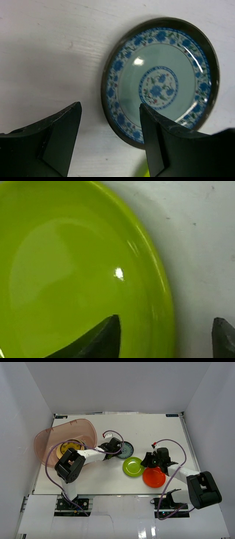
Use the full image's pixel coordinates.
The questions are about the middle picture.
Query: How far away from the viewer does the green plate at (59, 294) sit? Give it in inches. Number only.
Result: 7.7
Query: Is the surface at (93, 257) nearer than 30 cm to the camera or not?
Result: yes
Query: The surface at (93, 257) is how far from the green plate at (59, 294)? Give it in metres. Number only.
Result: 0.033
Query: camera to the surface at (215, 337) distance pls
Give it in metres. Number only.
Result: 0.134
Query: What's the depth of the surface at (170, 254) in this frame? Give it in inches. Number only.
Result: 6.2
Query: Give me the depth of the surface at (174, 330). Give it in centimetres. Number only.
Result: 16.0
